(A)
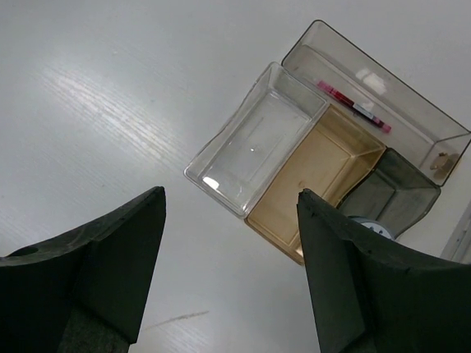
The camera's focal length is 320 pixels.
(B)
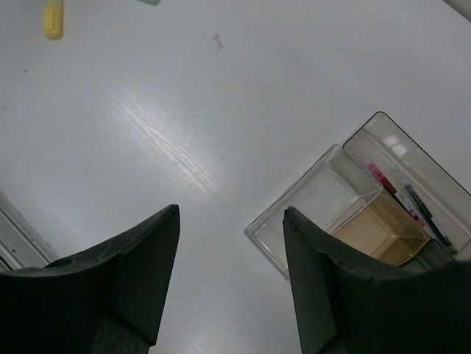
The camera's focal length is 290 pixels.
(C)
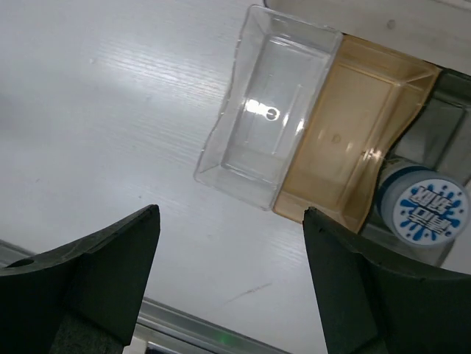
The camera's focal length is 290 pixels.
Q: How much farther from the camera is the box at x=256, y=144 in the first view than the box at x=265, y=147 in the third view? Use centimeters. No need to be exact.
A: 9 centimetres
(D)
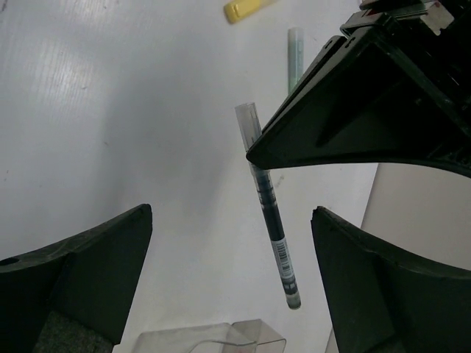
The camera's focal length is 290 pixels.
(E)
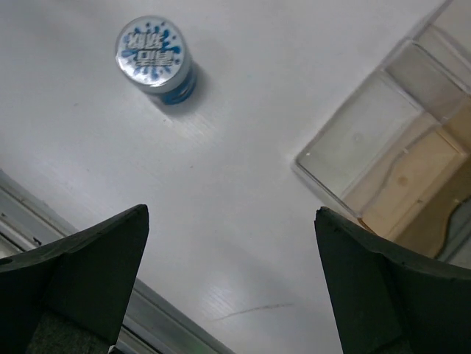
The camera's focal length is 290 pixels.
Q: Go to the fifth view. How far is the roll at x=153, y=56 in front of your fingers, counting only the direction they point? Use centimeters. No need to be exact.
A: 16 centimetres
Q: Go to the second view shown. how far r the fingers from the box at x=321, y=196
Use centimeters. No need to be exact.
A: 29 centimetres
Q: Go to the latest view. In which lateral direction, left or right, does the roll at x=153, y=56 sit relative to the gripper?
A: Left
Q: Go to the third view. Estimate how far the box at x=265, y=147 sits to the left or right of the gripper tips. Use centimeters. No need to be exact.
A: 3 centimetres right
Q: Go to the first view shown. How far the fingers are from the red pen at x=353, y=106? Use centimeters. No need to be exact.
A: 32 centimetres
